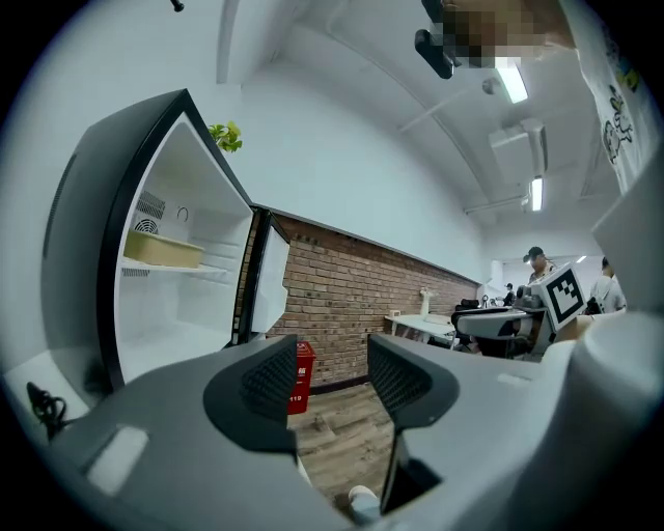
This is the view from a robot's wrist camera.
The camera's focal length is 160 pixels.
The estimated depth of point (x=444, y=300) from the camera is 217 centimeters.
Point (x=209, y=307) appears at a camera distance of 40 centimeters.
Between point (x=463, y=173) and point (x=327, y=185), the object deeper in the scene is point (x=463, y=173).
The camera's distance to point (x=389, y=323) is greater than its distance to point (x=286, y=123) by 62 centimeters.
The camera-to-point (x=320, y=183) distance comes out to 105 centimeters.
